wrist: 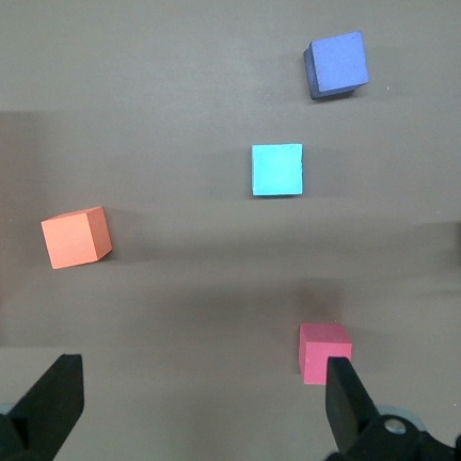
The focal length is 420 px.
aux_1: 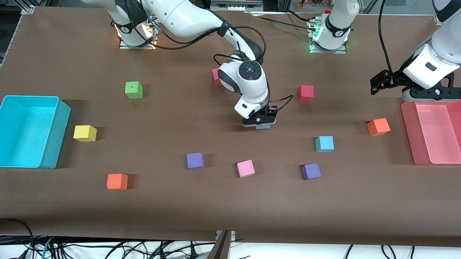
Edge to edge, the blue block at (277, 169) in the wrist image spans 0.061m.
